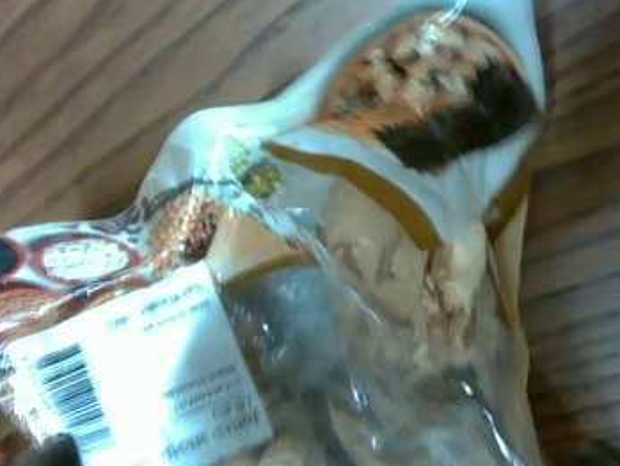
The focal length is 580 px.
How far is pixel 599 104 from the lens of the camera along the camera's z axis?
0.115 meters

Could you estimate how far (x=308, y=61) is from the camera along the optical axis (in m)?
0.131

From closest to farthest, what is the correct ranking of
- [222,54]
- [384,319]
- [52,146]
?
[384,319] < [222,54] < [52,146]

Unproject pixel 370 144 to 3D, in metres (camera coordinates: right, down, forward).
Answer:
(0.011, -0.015, 0.101)

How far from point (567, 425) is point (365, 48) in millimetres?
103

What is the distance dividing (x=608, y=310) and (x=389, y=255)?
0.061m

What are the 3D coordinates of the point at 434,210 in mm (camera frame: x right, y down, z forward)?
(22, -4, 102)

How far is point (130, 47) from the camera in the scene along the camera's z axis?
14.4 cm

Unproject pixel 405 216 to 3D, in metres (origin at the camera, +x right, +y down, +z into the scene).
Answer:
(0.017, -0.003, 0.101)

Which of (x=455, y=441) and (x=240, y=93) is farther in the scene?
(x=240, y=93)

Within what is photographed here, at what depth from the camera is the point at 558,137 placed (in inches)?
4.69

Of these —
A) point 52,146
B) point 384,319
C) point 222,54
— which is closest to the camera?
point 384,319

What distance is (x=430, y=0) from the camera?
11.4 centimetres

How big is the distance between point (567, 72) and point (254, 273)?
7.4cm

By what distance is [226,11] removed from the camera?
0.438ft

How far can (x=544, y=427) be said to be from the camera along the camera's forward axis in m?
0.143

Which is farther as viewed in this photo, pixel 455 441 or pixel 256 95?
pixel 256 95

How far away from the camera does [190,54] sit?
14.0cm

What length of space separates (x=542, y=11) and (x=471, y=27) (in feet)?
0.058

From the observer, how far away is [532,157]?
122 mm

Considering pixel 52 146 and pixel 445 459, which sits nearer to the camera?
pixel 445 459
